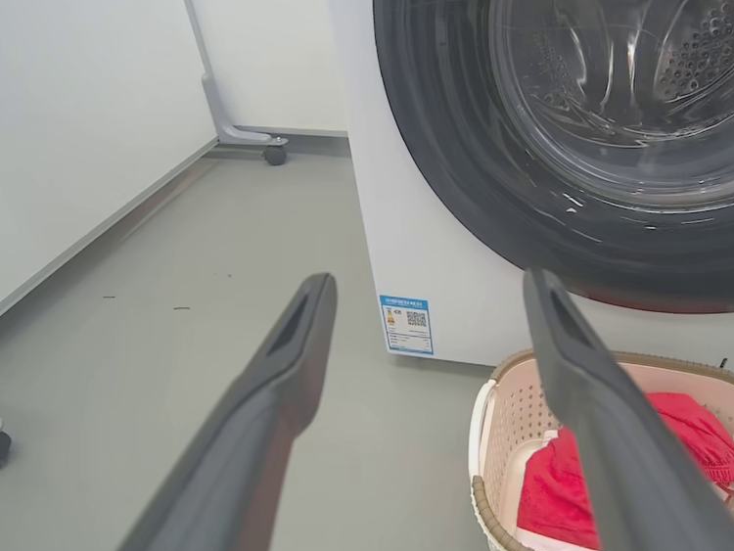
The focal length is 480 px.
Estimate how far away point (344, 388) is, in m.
0.60
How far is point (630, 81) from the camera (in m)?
0.45
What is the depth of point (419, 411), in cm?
59.4
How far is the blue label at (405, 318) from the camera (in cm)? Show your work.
Actual size ≈ 8.5 cm
Endpoints: (403, 297), (411, 355)
Size in the image = √((411 - 403)² + (355 - 297)²) = 59 px
Depth = focal length · actual size / size in the image = 480 · 8.5 / 59 = 69.2 cm
